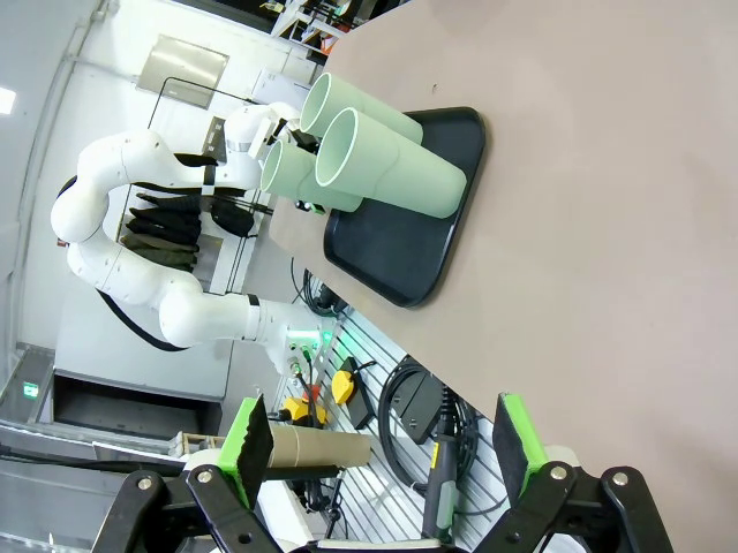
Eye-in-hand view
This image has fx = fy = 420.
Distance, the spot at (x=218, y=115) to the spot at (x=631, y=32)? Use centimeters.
417.6 centimeters
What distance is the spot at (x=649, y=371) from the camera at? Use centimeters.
25.6 centimeters
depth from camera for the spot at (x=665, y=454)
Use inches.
9.0 inches
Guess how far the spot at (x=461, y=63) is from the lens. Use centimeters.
51.8 centimeters
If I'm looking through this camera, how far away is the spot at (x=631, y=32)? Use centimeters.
29.3 centimeters
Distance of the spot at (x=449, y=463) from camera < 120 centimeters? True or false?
true
